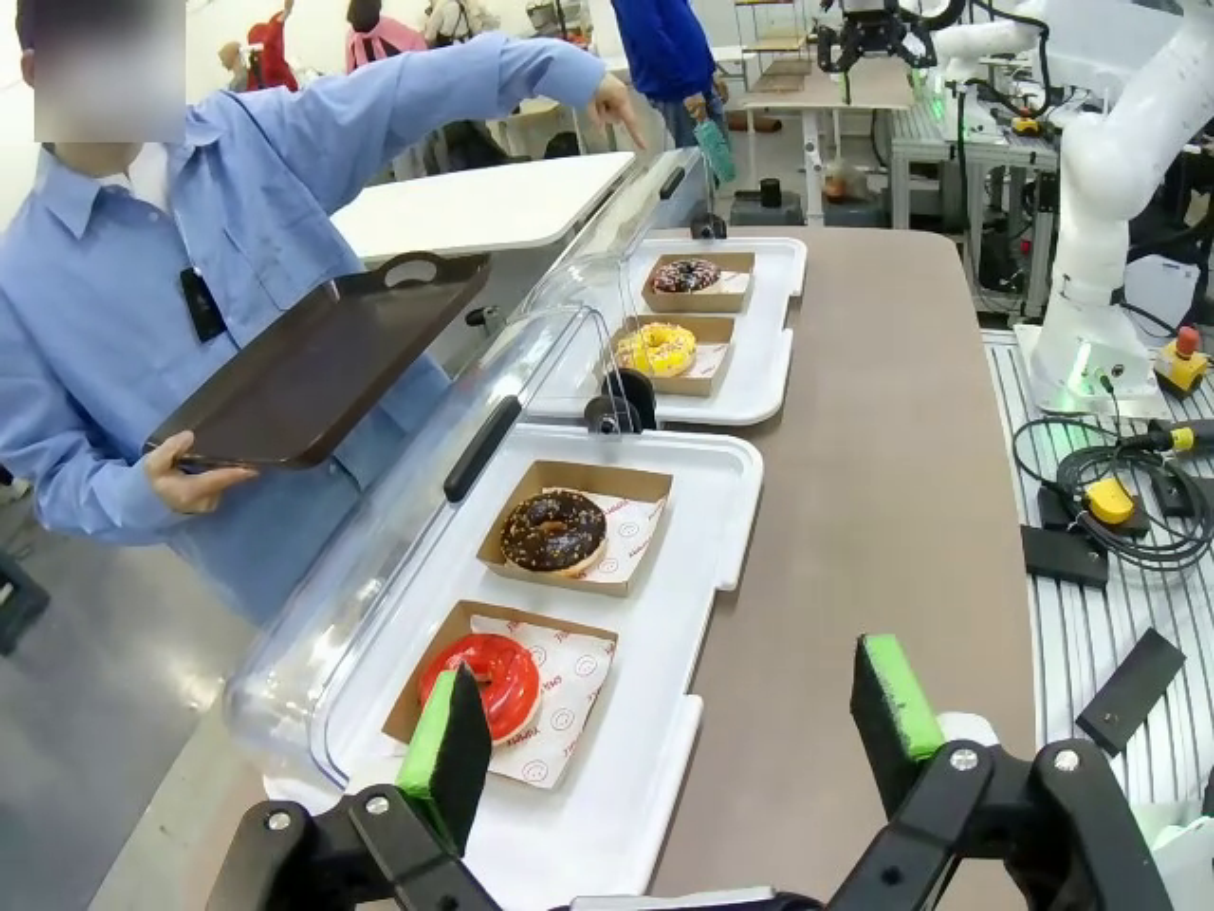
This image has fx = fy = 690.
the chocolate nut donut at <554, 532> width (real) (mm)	89
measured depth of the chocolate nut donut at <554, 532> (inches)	23.2
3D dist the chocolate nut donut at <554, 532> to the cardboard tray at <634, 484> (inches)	3.6
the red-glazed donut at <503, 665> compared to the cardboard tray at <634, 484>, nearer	red-glazed donut
